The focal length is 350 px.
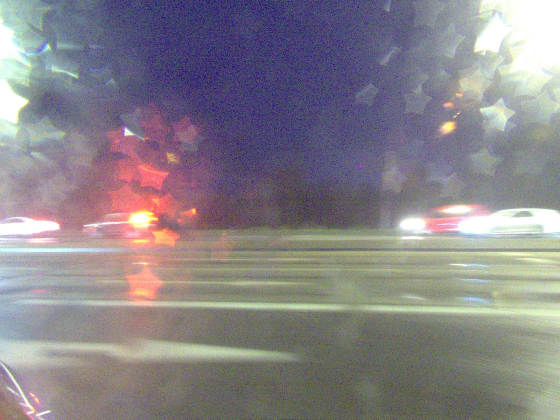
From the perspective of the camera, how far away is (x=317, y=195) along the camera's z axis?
3479 cm

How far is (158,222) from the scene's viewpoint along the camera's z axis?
20765 millimetres

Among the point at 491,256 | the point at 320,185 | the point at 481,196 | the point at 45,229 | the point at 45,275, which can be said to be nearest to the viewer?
the point at 45,275

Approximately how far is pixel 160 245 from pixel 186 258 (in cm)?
296

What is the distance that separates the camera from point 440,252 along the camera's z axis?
10.5 m

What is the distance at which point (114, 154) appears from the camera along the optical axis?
3960cm

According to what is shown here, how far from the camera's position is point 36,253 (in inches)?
506

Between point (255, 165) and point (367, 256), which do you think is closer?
point (367, 256)

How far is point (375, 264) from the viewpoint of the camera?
28.5 ft

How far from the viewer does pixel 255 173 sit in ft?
139

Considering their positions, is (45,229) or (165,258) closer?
(165,258)

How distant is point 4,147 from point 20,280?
167 ft

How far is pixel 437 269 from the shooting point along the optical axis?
24.9 feet

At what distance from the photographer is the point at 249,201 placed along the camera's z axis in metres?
36.5

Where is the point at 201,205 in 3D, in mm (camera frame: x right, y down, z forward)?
(-12217, -648, 54877)

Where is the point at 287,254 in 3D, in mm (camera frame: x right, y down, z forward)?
(243, 1379, 11009)

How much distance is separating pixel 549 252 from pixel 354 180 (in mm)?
26482

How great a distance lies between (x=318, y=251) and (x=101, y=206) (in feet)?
114

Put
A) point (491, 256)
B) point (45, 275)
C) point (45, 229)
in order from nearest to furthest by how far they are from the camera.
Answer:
1. point (45, 275)
2. point (491, 256)
3. point (45, 229)

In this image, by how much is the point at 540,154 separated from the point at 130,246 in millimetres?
38182

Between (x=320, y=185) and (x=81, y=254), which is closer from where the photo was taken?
(x=81, y=254)

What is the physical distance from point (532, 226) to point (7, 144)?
57401 millimetres

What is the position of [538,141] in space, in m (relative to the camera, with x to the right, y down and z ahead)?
(26.34, -6.82, 34.63)
